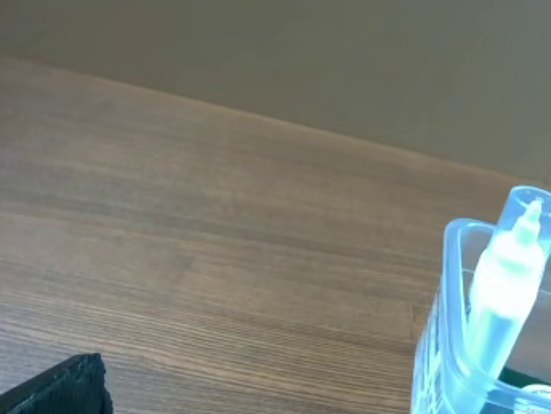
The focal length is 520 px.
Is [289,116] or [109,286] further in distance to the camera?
[289,116]

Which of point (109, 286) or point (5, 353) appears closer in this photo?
point (5, 353)

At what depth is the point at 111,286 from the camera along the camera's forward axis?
0.35 metres

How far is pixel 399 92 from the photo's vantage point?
0.58 meters

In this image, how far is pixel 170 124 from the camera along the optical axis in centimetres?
56.1

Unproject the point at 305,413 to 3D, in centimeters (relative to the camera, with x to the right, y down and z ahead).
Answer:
(1.7, 11.3, 28.9)

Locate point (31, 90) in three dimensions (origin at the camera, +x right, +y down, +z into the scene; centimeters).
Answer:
(-24.5, -11.9, 57.1)

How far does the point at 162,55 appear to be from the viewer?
0.60 m

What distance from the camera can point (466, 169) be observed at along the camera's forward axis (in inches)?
23.25

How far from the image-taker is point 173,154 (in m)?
0.51

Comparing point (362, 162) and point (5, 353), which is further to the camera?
point (362, 162)

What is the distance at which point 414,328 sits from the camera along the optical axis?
355 millimetres

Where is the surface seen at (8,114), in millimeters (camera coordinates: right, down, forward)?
(-242, -85, 520)

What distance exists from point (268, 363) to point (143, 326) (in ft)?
0.25

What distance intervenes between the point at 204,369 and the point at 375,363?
0.342ft

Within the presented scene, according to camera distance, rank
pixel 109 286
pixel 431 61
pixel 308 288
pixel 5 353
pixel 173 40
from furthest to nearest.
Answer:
1. pixel 173 40
2. pixel 431 61
3. pixel 308 288
4. pixel 109 286
5. pixel 5 353

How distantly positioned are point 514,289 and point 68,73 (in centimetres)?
55.4

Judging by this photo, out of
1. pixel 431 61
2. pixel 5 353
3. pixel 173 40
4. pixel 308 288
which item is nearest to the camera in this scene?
pixel 5 353

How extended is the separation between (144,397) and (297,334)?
0.318 feet

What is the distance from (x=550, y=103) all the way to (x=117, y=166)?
0.46 meters

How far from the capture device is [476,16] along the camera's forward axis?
521 mm

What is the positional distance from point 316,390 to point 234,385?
0.152 ft

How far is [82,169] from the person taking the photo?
1.513ft
